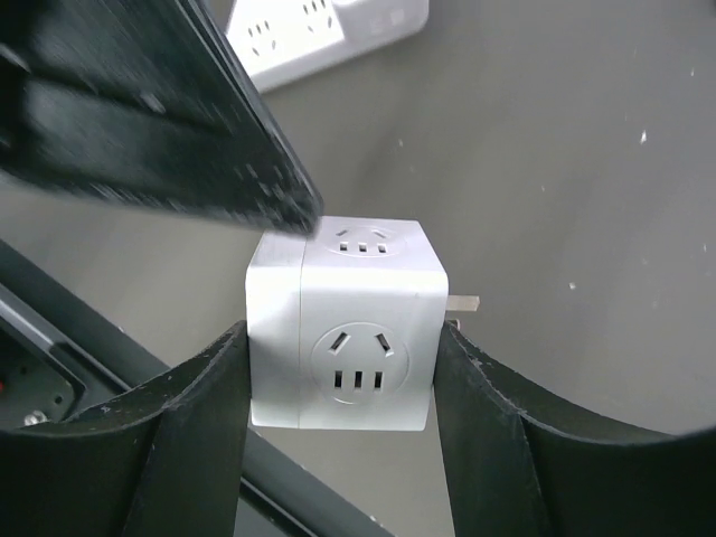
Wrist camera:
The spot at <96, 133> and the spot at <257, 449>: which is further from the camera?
spot at <257, 449>
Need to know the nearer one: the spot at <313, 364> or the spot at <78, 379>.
spot at <313, 364>
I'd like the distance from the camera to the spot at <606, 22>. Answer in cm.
29.3
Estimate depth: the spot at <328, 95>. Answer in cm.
32.5
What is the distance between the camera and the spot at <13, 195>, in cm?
37.0
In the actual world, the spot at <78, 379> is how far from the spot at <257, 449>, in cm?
15.0
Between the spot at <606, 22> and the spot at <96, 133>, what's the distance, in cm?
33.0
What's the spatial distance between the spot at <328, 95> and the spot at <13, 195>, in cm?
28.3
